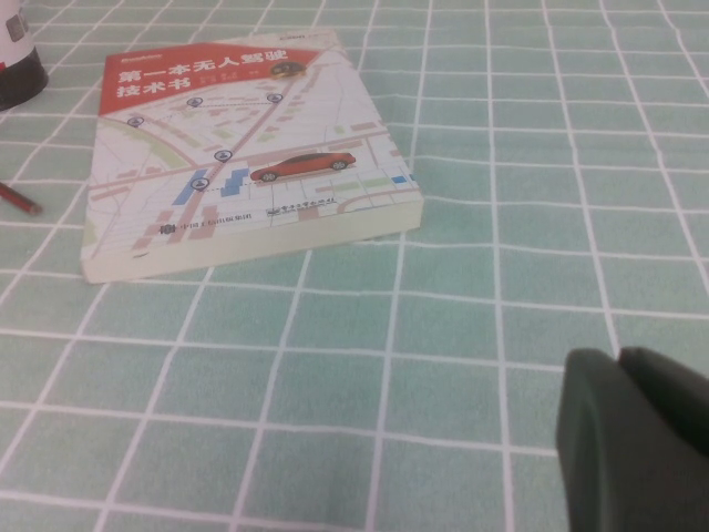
(1) What is the distance between the camera and the point at 504,262?
[1] 335 mm [2] 501 mm
Solution: [1]
(2) Could you estimate how far the point at 576,448 is from the camera?
[1] 230 mm [2] 485 mm [3] 110 mm
Solution: [3]
(3) Say whether the point at 589,98 is located less than 190 mm from the camera that shot this.
[1] No [2] Yes
Solution: [1]
(4) Which sits closer to the camera, the point at 505,26 or the point at 608,217, in this frame?
[1] the point at 505,26 [2] the point at 608,217
Solution: [2]
(5) Where along the depth axis is the point at 284,253, counting from the camera?
[1] 195 mm [2] 348 mm
Solution: [2]
(6) Can you tell how far the point at 246,286 is from the camera?
[1] 222 mm [2] 331 mm
Solution: [2]
(7) need distance the point at 505,26 to the point at 608,217
[1] 137 mm [2] 262 mm
Solution: [2]
